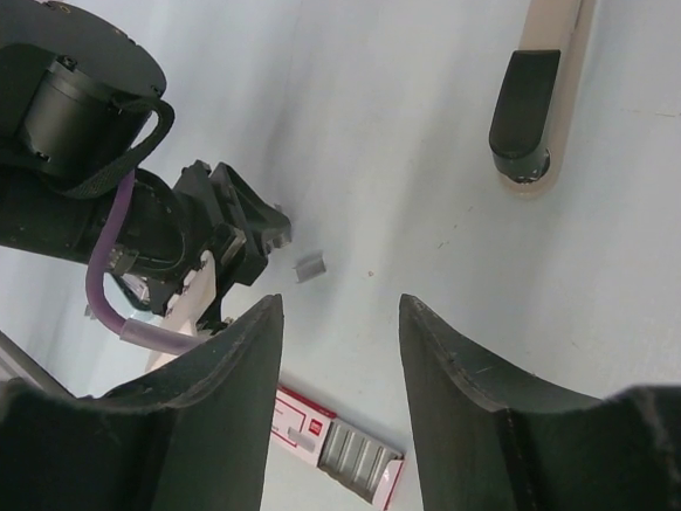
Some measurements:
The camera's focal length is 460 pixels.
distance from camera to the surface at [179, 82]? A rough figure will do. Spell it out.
Forty-eight centimetres

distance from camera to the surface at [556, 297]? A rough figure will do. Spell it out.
Twenty-seven centimetres

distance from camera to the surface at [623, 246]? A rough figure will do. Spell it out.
Twenty-six centimetres

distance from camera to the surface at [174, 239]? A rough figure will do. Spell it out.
Twenty-five centimetres

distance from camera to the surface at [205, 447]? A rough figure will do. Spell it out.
Seven centimetres

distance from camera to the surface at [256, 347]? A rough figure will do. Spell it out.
Ten centimetres

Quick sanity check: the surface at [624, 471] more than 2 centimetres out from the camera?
Yes

